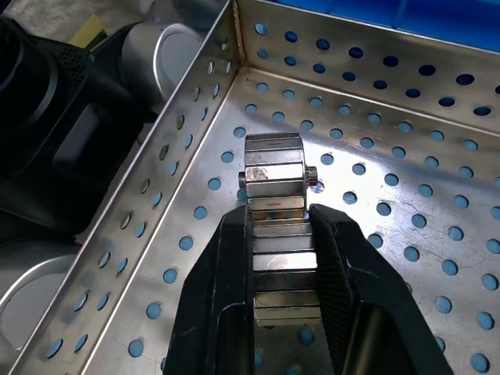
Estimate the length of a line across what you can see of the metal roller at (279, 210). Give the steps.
True span ≈ 6.0 cm
Endpoints: (275, 132), (285, 324)
Apparent span = √((285 - 275)² + (324 - 132)²) = 192 px
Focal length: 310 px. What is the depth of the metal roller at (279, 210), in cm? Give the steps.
Depth = focal length × true span / apparent span = 310 × 6.0 / 192 = 9.7 cm
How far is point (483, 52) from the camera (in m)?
0.11
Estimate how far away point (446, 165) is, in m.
0.14
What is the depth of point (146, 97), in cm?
28.3
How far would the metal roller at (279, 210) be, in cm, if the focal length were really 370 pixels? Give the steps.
Depth = focal length × true span / apparent span = 370 × 6.0 / 192 = 11.6 cm
